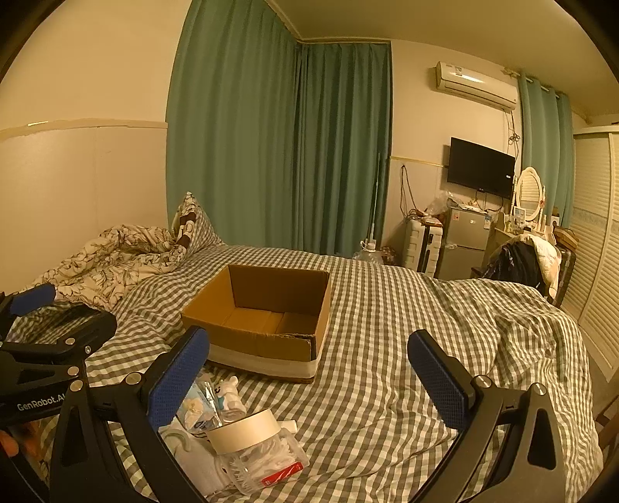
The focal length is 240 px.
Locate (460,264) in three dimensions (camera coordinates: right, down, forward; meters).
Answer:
(1.266, 0.041, 1.704)

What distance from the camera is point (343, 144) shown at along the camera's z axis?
6.976ft

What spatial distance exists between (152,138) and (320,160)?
5.761 ft

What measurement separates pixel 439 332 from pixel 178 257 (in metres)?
0.69

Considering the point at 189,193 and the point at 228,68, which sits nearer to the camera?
the point at 189,193

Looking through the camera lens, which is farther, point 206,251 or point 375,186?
point 375,186

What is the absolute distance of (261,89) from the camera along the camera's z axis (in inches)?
54.55

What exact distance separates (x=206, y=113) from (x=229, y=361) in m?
1.19

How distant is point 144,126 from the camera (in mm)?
627

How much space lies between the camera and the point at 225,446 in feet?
0.59

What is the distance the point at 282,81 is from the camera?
1.67 metres

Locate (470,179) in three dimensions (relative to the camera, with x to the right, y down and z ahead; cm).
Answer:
(150.0, -74.4, 175.6)

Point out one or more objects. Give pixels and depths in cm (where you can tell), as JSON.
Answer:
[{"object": "tape roll", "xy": [245, 430], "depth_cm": 19.2}, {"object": "clear plastic tub", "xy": [267, 461]}]

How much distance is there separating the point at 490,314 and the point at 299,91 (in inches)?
95.40

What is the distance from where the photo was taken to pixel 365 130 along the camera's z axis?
2020 mm

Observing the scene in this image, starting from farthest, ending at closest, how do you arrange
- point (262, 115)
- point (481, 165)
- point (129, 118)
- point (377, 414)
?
1. point (481, 165)
2. point (262, 115)
3. point (129, 118)
4. point (377, 414)

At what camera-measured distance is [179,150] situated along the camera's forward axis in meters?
0.87

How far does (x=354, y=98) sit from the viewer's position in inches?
74.88
